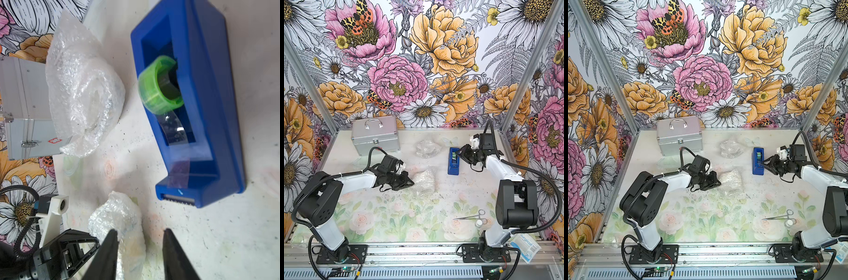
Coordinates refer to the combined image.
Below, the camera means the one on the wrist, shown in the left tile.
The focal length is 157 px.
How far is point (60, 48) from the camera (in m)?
0.23
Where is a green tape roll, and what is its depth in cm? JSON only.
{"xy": [159, 84], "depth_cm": 11.5}
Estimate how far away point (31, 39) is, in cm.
42.8
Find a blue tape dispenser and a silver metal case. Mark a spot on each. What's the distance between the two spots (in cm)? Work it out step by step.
Blue tape dispenser: pixel (205, 120), depth ≈ 11.1 cm
Silver metal case: pixel (24, 108), depth ≈ 35.3 cm
Gap in the image plane ≈ 31.3 cm
Depth gap = 35.3 - 11.1 = 24.2 cm
Total distance = √(gap in the image plane² + depth gap²) = √(31.3² + 24.2²) = 39.6 cm
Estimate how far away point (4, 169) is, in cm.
70.0
